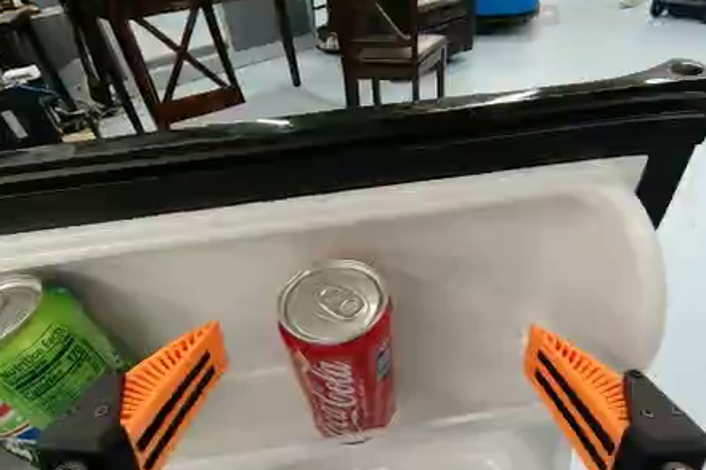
### Would a ruler show the red Coca-Cola can at (334, 307) as wider than 4 in? Write 1 for yes and 0 for no.
0

### Let me know the depth of the red Coca-Cola can at (334, 307). Answer in a sentence.
The image puts the red Coca-Cola can at (334, 307) at a depth of 7.2 in.

### What is the true 3D distance from the red Coca-Cola can at (334, 307) to the green can at (8, 355)? Answer in a sentence.
The red Coca-Cola can at (334, 307) and the green can at (8, 355) are 5.5 in apart.

